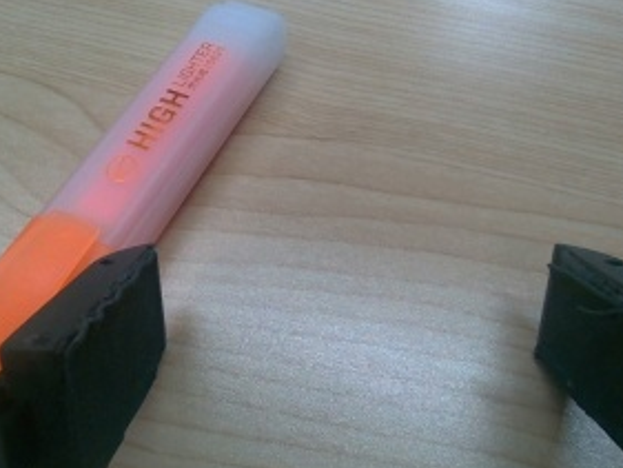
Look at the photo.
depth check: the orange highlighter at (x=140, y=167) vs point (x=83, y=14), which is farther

Point (x=83, y=14)

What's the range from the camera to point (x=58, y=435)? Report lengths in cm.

Roughly 6.1 centimeters

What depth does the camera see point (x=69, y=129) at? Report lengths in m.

Roughly 0.131 meters

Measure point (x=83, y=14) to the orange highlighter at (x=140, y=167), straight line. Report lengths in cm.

Roughly 8.1 centimeters

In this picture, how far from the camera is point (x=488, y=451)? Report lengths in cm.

Roughly 9.3 centimeters

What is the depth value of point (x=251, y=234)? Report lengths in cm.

Roughly 11.6 centimeters

